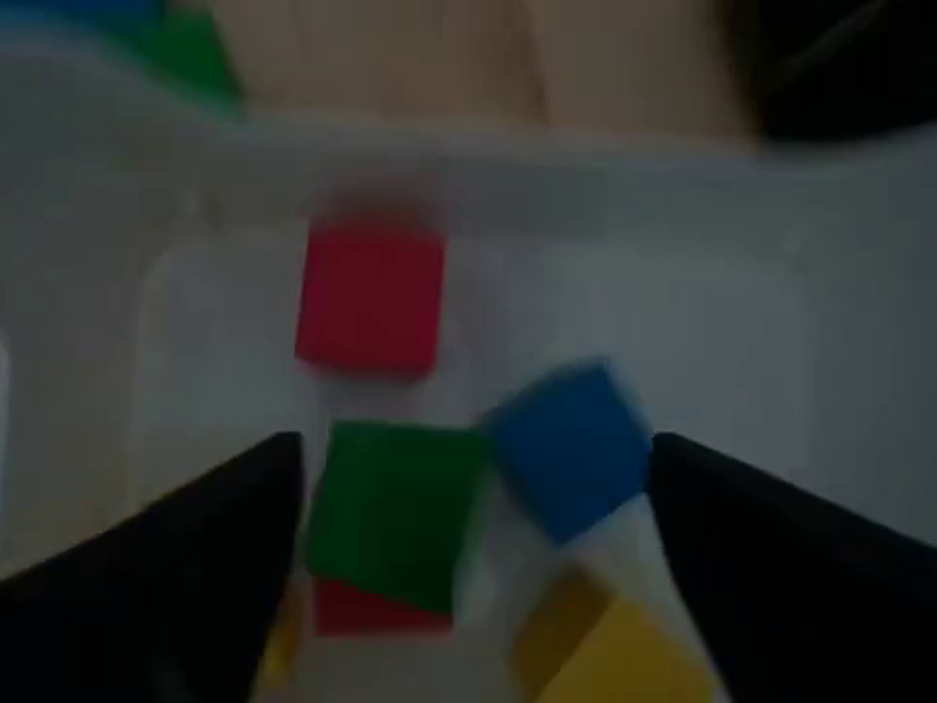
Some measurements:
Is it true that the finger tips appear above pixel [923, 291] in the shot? Nope.
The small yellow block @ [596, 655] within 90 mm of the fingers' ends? Yep.
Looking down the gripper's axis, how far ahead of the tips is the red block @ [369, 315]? The remaining forward travel before the fingers are even with the red block @ [369, 315] is 37 mm.
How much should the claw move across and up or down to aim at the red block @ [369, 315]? Lining the jaws up with the red block @ [369, 315] requires a translation of 22 mm left and 17 mm up.
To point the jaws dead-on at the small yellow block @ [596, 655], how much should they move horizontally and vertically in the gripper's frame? Aligning the claw with the small yellow block @ [596, 655] in the gripper's own frame takes 26 mm right and 48 mm down.
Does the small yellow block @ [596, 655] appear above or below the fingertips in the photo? In the photo, the small yellow block @ [596, 655] is below the fingertips.
